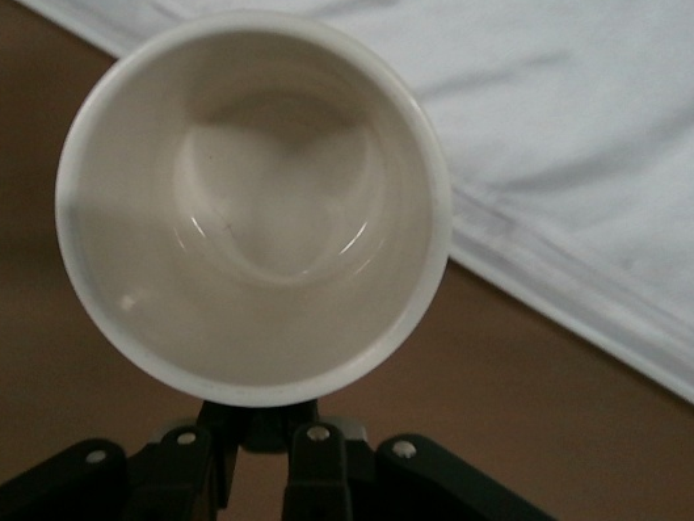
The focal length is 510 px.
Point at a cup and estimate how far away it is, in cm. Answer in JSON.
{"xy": [252, 183], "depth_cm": 20.8}
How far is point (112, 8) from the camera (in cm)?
30.5
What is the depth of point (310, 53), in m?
0.133
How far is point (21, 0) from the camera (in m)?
0.307
